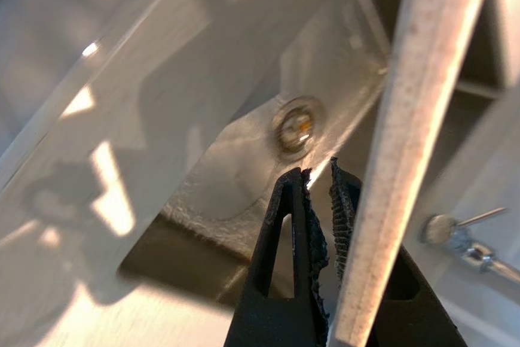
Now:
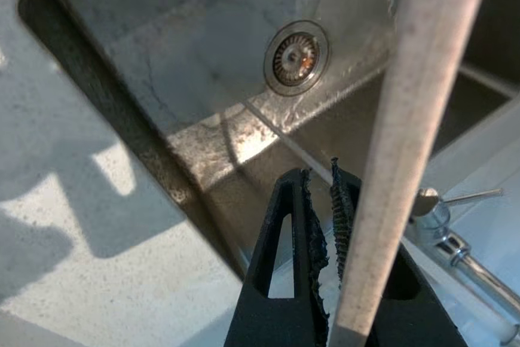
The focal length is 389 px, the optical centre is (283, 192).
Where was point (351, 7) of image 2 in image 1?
[327, 70]
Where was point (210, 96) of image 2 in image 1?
[236, 190]
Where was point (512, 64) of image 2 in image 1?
[486, 70]
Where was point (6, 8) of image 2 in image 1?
[112, 279]
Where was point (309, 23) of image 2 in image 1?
[297, 99]
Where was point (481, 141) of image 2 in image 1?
[479, 145]
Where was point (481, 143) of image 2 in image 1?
[480, 146]
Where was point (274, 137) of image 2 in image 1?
hidden
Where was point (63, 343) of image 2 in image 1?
out of view
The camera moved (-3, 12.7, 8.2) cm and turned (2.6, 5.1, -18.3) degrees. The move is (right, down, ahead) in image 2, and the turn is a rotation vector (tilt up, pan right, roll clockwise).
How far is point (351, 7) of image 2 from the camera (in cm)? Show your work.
Same point in image 1: (327, 70)
Lens distortion: small
Corrected for the turn = (327, 70) rotated by (-2.6, -5.1, 18.3) degrees = (325, 104)
Disparity in y = 104 − 7 = 97 px
Pixels from centre = 104 − 192 = -88 px
Depth = (focal length × move down − pixels from centre × move ahead) ÷ disparity = (389 × 12.7 − (-88) × 8.2) ÷ 97 = (4940.3 − (-721.6)) ÷ 97 = 5661.9 ÷ 97 = 58.4 cm
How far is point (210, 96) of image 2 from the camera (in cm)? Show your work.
Same point in image 1: (236, 190)
Lens distortion: small
Corrected for the turn = (236, 190) rotated by (-2.6, -5.1, 18.3) degrees = (201, 187)
Disparity in y = 187 − 96 = 91 px
Pixels from centre = 187 − 192 = -5 px
Depth = (focal length × move down − pixels from centre × move ahead) ÷ disparity = (389 × 12.7 − (-5) × 8.2) ÷ 91 = (4940.3 − (-41)) ÷ 91 = 4981.3 ÷ 91 = 54.7 cm
